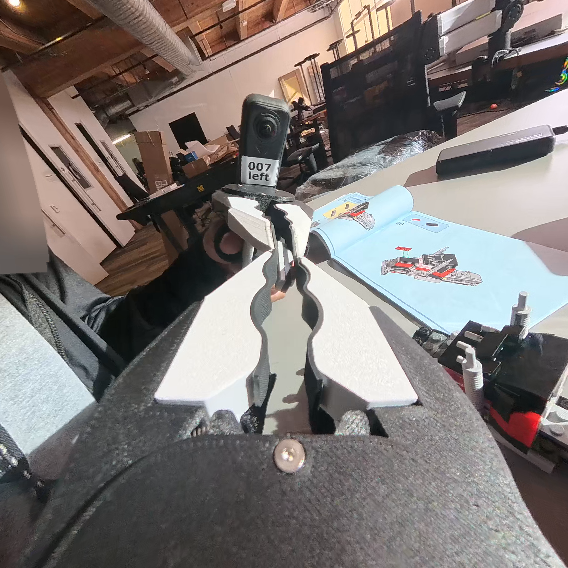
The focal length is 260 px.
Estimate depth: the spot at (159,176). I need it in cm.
about 236.4 cm
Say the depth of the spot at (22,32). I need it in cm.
about 352.1 cm
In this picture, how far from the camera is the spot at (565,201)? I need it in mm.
about 242 mm
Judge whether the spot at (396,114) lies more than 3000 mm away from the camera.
no
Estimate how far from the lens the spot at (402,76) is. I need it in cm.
about 105.1 cm
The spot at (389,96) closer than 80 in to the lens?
yes
